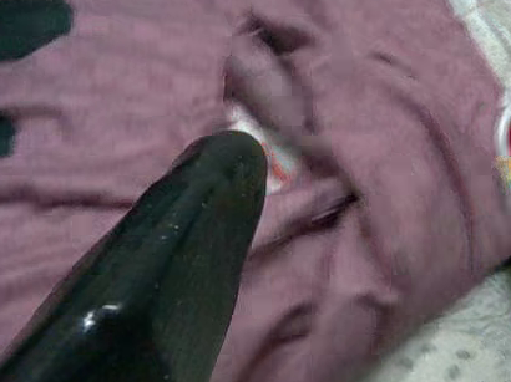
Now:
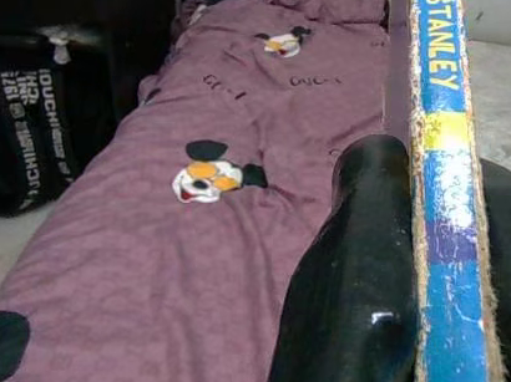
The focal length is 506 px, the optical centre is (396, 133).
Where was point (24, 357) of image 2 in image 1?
[75, 22]
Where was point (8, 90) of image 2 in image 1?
out of view
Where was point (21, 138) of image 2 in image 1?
out of view
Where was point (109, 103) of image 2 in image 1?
out of view
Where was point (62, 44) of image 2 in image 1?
out of view
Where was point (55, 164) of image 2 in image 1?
out of view
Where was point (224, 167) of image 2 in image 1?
out of view
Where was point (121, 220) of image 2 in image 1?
out of view
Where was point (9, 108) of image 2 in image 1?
out of view
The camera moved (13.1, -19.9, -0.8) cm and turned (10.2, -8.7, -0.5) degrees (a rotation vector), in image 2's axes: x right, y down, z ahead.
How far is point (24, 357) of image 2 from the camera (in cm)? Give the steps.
Match in image 1: (75, 22)
Lens distortion: small
Without the rotation = (75, 22) rotated by (-10.2, 8.7, 0.5) degrees = (180, 117)
Disparity in y = 117 - 357 = -240 px
Pixels from centre = 117 - 133 = -16 px
Depth = (focal length × move down - pixels from centre × move ahead) / disparity = (506 × (-19.9) - (-16) × (-0.8)) / (-240) = (-10069.4 - 12.8) / (-240) = -10082.2 / (-240) = 42.0 cm
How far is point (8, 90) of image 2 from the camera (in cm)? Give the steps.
Match in image 1: out of view, so can't triangulate
Depth ≈ 97.4 cm
